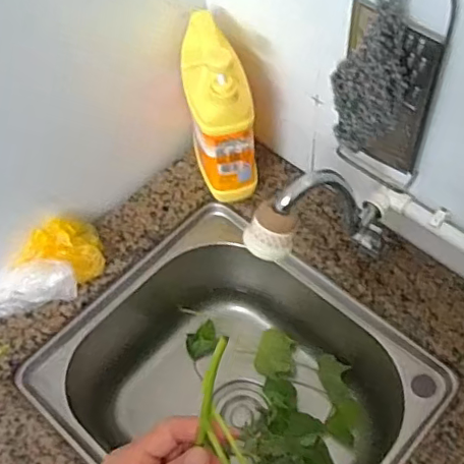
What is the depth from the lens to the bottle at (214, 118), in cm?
72.2
